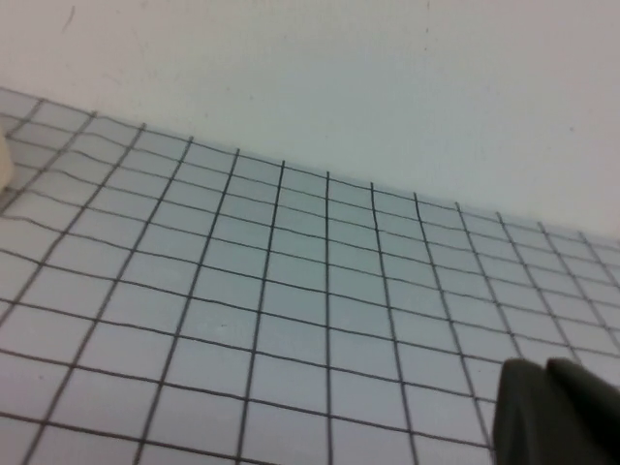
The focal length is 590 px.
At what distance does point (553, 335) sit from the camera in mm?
497

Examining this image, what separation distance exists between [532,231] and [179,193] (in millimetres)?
394

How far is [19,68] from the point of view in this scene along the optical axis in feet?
1.908

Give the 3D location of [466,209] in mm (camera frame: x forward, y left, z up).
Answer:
(669, -180, 40)

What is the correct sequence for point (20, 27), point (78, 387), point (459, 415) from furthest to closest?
point (20, 27) → point (459, 415) → point (78, 387)

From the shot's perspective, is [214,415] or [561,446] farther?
[214,415]

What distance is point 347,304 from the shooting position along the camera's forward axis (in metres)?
0.455

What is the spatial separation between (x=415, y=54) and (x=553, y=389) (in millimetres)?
512

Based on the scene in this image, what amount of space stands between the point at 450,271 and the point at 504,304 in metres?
0.054

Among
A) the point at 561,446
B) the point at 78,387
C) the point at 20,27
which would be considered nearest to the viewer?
the point at 561,446

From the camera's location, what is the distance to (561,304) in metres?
0.544

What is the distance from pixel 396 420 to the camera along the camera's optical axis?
1.204ft

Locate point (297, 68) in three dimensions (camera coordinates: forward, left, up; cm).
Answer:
(57.5, 1.0, 17.3)

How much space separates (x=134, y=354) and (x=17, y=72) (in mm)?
375

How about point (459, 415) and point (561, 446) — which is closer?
point (561, 446)

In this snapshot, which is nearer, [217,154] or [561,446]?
[561,446]

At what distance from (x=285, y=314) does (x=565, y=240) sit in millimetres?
394

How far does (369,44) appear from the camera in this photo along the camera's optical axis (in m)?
0.561

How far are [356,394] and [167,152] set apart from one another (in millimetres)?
328

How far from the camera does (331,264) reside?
497 millimetres

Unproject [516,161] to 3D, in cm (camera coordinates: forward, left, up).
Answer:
(63.0, -22.2, 8.9)

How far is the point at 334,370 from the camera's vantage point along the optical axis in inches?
15.40

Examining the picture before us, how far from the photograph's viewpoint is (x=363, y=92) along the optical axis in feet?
1.930
